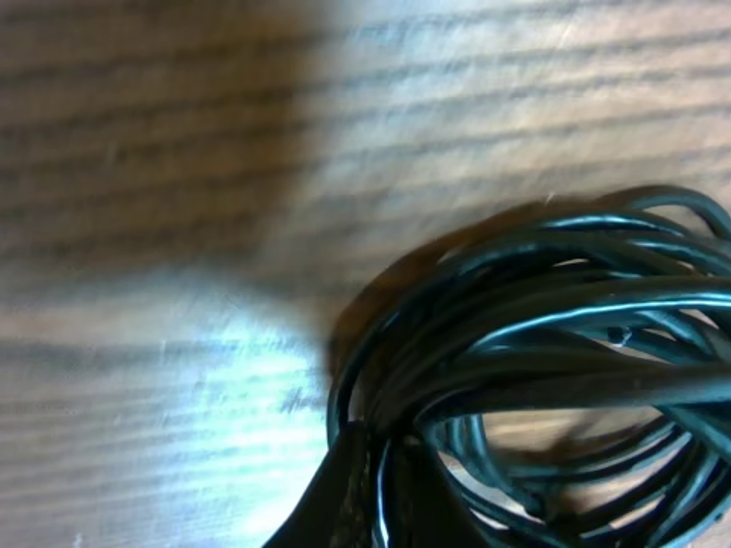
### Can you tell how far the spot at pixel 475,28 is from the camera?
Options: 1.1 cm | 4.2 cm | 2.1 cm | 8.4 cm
8.4 cm

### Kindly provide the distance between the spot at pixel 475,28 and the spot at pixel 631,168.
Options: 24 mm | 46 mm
46 mm

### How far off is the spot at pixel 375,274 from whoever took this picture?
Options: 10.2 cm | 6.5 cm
10.2 cm

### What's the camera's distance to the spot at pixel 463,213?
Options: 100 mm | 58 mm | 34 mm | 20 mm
100 mm

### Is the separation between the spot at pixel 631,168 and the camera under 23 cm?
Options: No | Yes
Yes

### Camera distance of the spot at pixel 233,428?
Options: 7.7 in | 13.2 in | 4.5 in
4.5 in

